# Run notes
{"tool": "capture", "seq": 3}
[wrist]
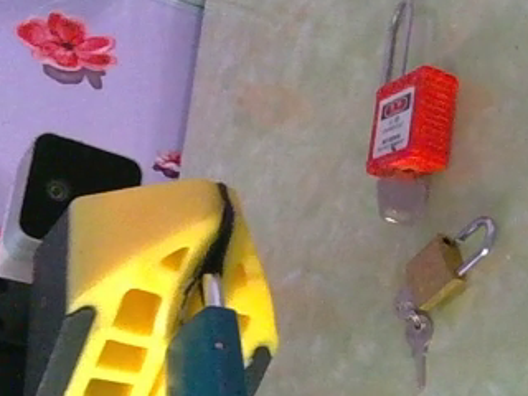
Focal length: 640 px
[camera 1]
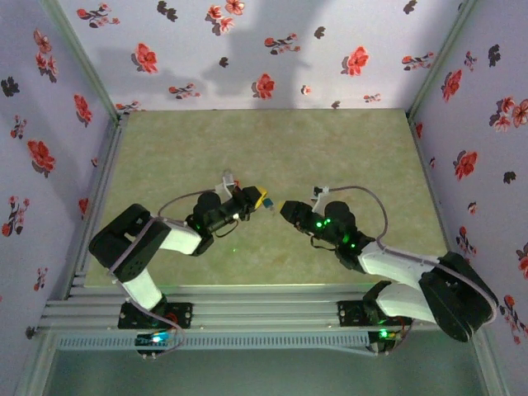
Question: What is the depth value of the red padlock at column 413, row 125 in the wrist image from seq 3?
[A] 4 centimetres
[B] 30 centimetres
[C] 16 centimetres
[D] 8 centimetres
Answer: [B] 30 centimetres

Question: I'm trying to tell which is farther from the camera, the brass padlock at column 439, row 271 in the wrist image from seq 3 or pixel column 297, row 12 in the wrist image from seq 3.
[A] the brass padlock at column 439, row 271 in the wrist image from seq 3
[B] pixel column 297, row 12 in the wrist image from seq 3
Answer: [B] pixel column 297, row 12 in the wrist image from seq 3

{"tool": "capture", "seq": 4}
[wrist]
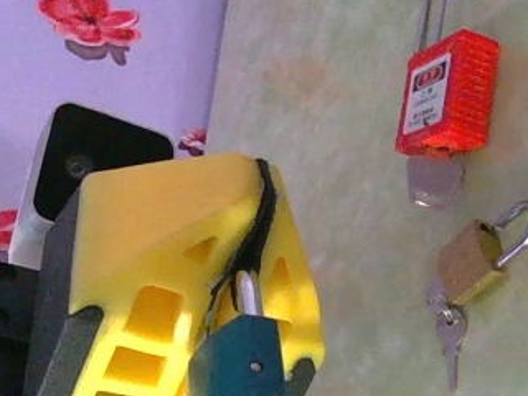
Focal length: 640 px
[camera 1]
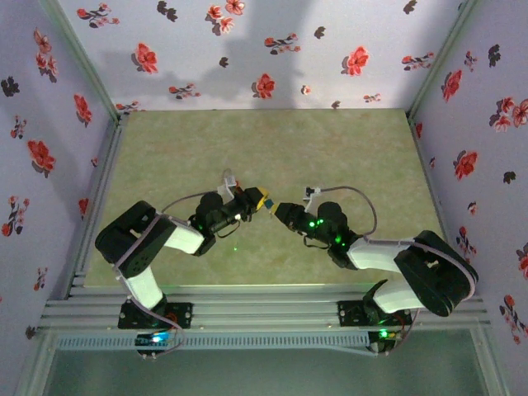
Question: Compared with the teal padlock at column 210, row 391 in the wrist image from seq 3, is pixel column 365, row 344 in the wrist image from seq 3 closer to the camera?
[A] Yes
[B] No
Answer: [B] No

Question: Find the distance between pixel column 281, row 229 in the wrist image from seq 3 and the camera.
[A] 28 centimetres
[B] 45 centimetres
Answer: [B] 45 centimetres

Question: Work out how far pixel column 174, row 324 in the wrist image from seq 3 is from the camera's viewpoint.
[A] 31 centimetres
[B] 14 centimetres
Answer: [B] 14 centimetres

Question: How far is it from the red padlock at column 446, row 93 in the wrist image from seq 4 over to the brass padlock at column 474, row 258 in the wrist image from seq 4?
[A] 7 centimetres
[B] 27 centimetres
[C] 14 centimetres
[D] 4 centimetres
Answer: [A] 7 centimetres

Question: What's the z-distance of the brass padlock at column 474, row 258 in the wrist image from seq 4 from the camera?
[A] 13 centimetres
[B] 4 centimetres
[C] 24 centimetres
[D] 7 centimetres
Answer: [C] 24 centimetres

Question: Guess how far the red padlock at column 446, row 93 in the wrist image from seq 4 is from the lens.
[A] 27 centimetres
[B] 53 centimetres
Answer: [A] 27 centimetres

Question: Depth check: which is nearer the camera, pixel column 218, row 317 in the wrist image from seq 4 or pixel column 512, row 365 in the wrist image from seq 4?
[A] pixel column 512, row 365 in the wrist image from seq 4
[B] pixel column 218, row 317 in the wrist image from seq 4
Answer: [B] pixel column 218, row 317 in the wrist image from seq 4

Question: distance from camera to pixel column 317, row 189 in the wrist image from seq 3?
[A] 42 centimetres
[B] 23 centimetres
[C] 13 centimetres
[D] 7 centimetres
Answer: [A] 42 centimetres

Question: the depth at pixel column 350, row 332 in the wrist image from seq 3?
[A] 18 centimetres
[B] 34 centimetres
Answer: [B] 34 centimetres

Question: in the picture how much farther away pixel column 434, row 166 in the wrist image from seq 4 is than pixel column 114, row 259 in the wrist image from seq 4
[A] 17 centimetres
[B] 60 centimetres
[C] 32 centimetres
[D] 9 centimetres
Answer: [A] 17 centimetres

